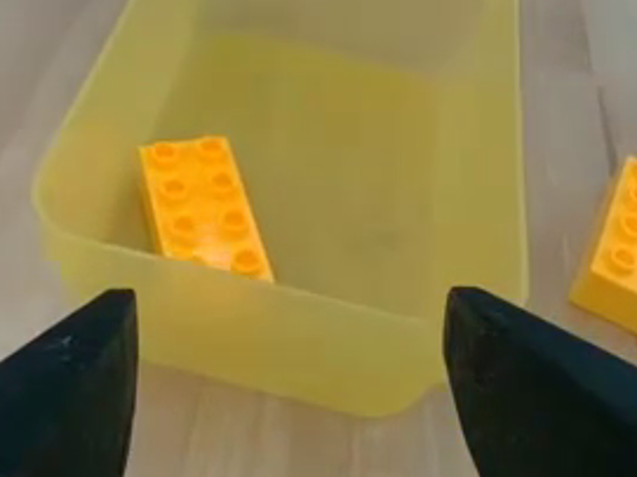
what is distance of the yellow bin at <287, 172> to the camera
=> Looks like 28.7 centimetres.
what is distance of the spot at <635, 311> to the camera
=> Looks like 26.3 centimetres.
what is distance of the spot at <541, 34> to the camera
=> Looks like 37.0 centimetres.
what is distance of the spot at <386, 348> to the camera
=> Looks like 18.9 centimetres.
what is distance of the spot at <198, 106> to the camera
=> Looks like 29.9 centimetres.
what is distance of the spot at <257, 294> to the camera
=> Looks like 17.9 centimetres.
